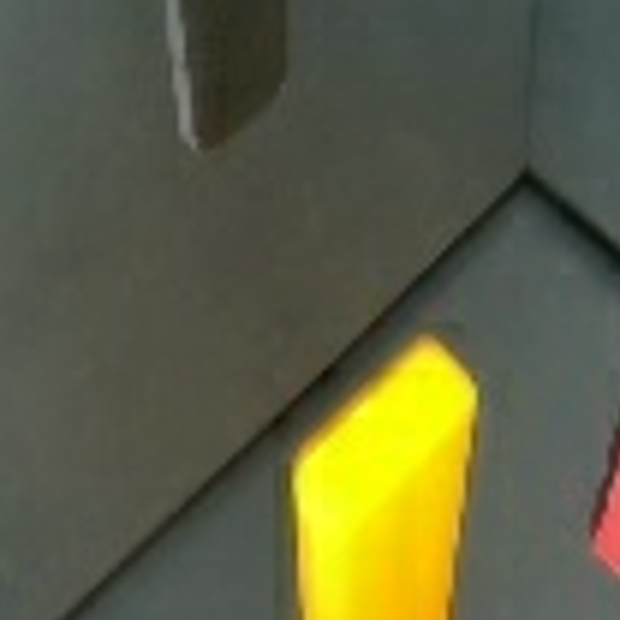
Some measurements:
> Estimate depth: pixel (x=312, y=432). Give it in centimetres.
It's 36.5 cm away.
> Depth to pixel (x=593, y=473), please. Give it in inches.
Depth: 13.8 in.
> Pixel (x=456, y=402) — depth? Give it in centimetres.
Somewhere near 18.0 cm.
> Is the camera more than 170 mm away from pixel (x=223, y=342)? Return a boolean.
true
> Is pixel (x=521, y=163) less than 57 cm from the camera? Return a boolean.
true
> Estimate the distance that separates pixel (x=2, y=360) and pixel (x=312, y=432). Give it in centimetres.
Best guess: 11.7 cm.
